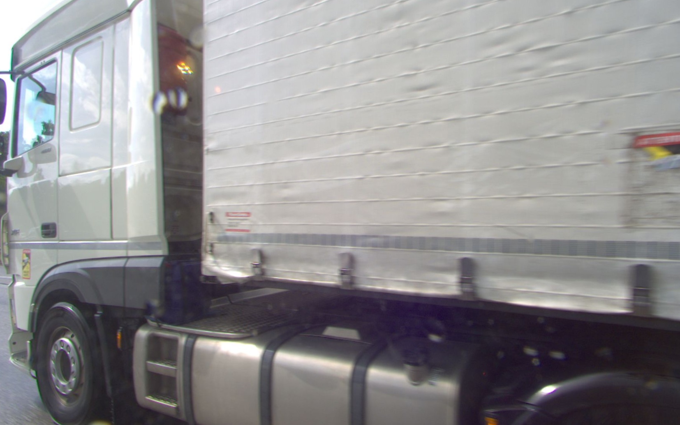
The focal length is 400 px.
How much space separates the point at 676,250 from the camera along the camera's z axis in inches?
46.4

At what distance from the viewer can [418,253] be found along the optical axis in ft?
4.96

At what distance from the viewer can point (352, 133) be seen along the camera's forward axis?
1.80 meters

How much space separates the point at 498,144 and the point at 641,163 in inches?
16.7

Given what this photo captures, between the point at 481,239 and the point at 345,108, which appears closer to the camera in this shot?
the point at 481,239

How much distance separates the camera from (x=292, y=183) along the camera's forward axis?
2.01 metres

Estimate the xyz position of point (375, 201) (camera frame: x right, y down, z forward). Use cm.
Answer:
(14, -4, 163)

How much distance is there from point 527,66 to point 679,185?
1.85 ft

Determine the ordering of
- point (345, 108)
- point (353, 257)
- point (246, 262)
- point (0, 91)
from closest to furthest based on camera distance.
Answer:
point (353, 257) < point (345, 108) < point (246, 262) < point (0, 91)

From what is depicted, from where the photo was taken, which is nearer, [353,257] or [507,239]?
[507,239]

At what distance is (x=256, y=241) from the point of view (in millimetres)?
2019

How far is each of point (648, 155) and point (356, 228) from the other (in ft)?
3.32

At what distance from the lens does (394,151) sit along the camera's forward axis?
1.58 meters

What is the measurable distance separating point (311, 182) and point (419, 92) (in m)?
0.62

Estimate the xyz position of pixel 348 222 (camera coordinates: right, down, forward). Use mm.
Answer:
(37, 42, 1702)

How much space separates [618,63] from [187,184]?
2.24m

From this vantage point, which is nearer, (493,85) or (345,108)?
(493,85)

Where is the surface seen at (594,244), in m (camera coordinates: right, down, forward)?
(0.83, 0.10, 1.29)

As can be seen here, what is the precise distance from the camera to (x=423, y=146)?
1.55 m

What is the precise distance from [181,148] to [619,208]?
222 cm

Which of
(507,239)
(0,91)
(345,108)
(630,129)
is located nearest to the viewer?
(630,129)

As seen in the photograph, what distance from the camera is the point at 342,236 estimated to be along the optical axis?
71.1 inches

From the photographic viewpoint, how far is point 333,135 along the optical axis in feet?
6.24
